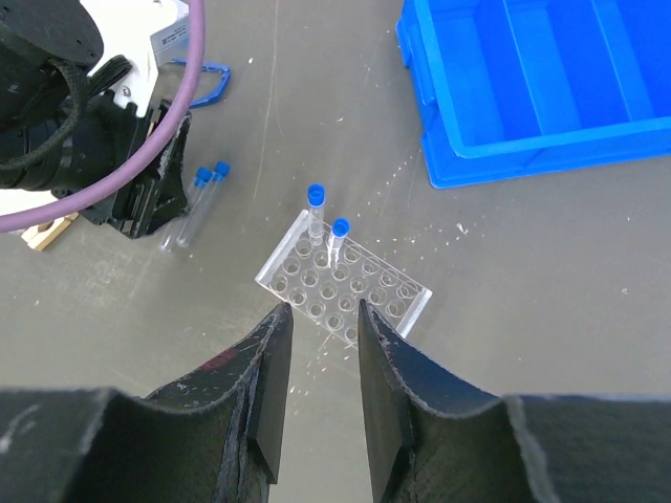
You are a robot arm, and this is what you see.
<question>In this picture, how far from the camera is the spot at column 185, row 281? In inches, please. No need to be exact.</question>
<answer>15 in</answer>
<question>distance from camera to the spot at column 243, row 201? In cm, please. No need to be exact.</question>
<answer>39 cm</answer>
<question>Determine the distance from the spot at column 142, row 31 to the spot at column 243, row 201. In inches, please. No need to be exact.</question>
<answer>7 in</answer>
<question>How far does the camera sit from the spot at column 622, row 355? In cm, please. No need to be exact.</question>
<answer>38 cm</answer>
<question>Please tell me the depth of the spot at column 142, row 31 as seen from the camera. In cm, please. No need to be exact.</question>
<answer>24 cm</answer>
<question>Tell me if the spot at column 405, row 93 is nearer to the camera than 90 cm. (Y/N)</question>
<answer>Y</answer>
